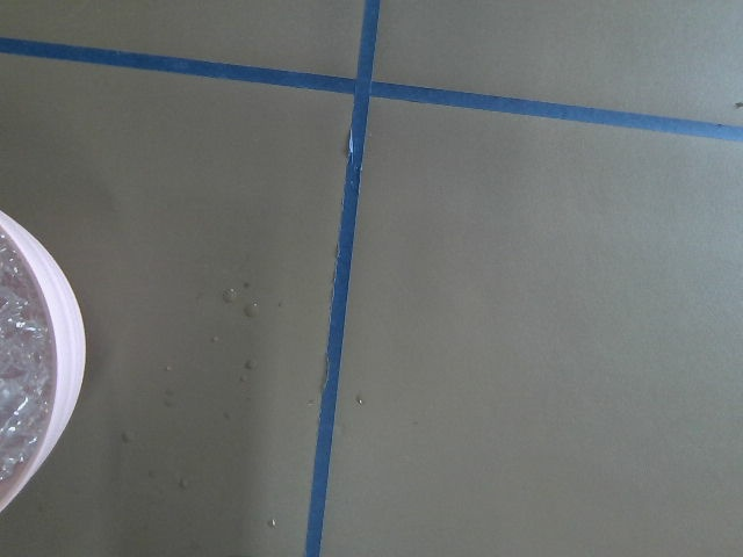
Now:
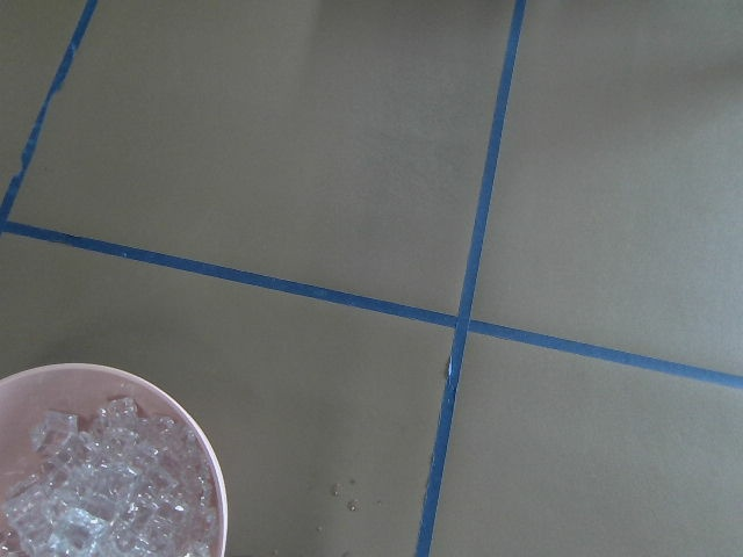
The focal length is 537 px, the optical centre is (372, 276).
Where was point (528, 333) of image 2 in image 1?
[445, 92]
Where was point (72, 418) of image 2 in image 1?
out of view
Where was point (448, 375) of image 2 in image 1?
[350, 153]
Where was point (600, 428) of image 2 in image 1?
[533, 197]
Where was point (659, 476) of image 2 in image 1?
[600, 244]
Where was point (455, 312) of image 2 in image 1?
[353, 74]
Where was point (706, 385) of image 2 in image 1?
[658, 136]
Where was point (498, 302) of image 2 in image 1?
[406, 56]
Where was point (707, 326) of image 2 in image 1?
[662, 64]
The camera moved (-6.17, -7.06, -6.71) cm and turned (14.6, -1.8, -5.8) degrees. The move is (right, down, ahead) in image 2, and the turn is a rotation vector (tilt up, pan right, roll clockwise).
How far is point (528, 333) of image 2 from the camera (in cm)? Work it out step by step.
In image 1: (445, 92)
Lens distortion: small
Corrected for the turn = (445, 92) rotated by (-14.6, 1.8, 5.8) degrees = (469, 243)
Disparity in y = 243 - 333 = -90 px
Pixels from centre = 243 - 276 = -33 px
Depth = (focal length * move down - pixels from centre * move ahead) / disparity = (537 * (-7.06) - (-33) * (-6.71)) / (-90) = (-3791.22 - 221.43) / (-90) = -4012.65 / (-90) = 44.6 cm
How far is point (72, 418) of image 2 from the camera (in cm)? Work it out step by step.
In image 1: out of view, so can't triangulate
Depth ~ 39.1 cm
